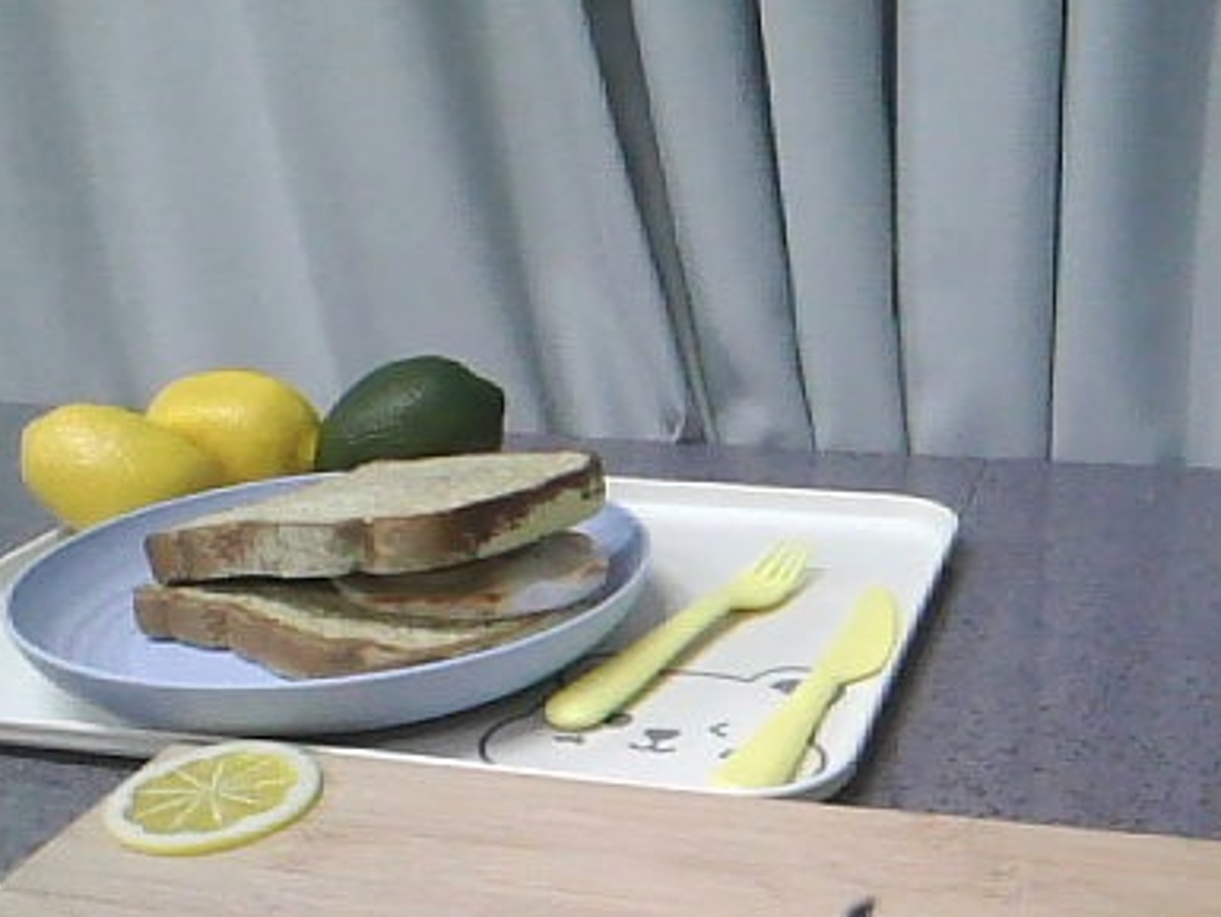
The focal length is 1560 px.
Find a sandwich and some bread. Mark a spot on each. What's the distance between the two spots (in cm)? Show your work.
Sandwich: at (385, 566), depth ≈ 50.7 cm
Bread: at (429, 512), depth ≈ 50.3 cm
Difference in the image plane ≈ 2.3 cm
Depth difference = 50.7 − 50.3 = 0.4 cm
Distance = √(difference in the image plane² + depth difference²) = √(2.3² + 0.4²) = 2.3 cm
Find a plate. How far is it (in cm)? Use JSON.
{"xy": [68, 613], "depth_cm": 55.8}
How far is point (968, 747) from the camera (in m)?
0.506
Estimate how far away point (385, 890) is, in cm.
41.0
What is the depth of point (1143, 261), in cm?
71.5
